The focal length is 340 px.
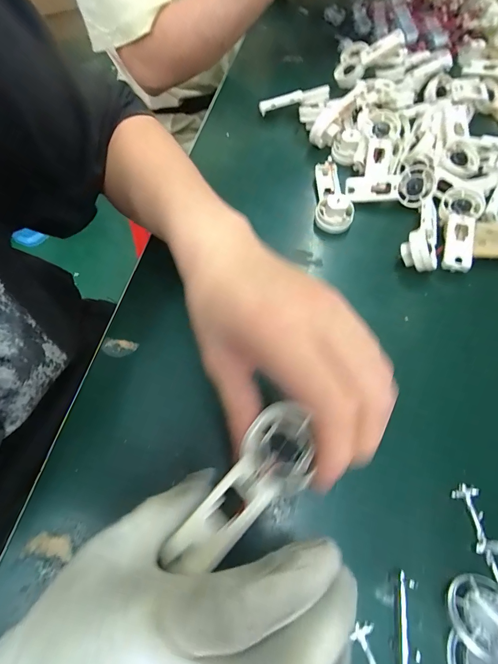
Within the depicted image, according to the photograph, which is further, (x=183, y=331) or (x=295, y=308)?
(x=183, y=331)

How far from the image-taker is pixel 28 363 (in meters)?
0.277

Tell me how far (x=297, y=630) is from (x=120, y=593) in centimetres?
6.9

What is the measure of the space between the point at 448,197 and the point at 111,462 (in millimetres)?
404

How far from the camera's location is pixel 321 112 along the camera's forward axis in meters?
0.415

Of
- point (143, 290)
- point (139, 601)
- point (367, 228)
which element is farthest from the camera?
point (367, 228)

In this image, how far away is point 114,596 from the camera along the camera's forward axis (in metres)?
0.132

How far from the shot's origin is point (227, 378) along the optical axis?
182mm

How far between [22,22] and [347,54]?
455mm

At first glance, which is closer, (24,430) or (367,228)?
(24,430)

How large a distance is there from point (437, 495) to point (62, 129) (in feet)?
1.264

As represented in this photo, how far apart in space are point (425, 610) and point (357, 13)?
82.5 centimetres

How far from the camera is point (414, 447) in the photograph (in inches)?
10.19

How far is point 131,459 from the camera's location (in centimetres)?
27.0

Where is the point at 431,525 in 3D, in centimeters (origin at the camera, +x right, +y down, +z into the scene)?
(12.7, 13.4, 23.4)

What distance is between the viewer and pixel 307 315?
146mm

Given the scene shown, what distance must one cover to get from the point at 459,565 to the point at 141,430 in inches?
9.57

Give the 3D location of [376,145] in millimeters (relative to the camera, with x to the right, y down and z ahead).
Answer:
(141, -206, 373)

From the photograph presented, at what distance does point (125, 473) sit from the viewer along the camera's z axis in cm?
26.5

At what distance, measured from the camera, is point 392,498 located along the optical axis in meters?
0.245

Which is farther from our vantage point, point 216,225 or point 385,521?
point 385,521

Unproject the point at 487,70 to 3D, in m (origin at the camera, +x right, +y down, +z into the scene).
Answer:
(0.328, -0.360, 0.464)

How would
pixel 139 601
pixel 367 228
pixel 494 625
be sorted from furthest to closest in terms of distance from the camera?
pixel 367 228 > pixel 494 625 > pixel 139 601
